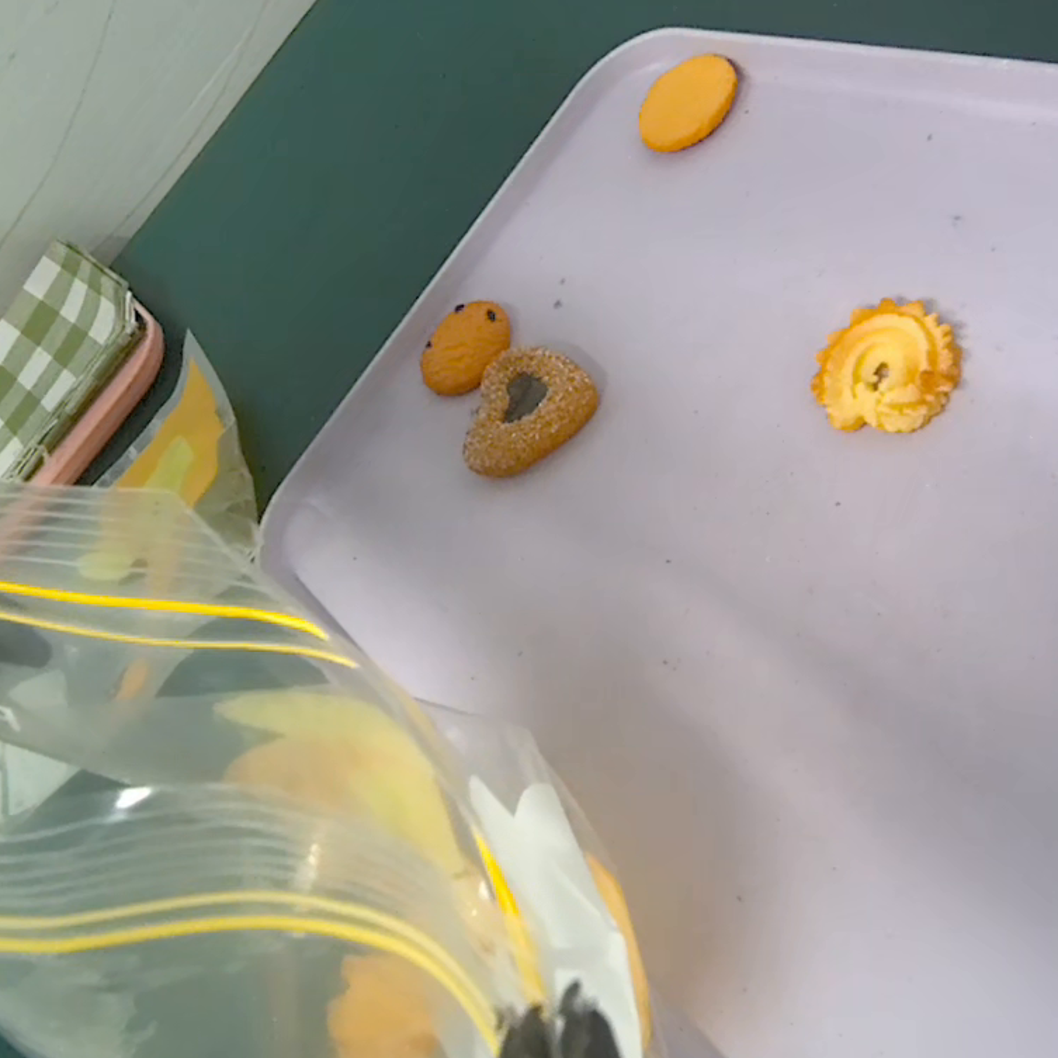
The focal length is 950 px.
If a detector's box for the plain round located at column 689, row 103 landed squarely on the dark heart, is the box displaced to the right or left of where it belongs?
Answer: left
If the two vertical halves of the frame changed places, would the plain round located at column 689, row 103 be found to the right of the centre line?
Answer: no
A guess about which side of the dark heart the flower cookie is on turned out incorrect. Which side was guessed, left or right?
Answer: left
Which side border of the image, right or left, has more space between it and the flower cookie?
Answer: left
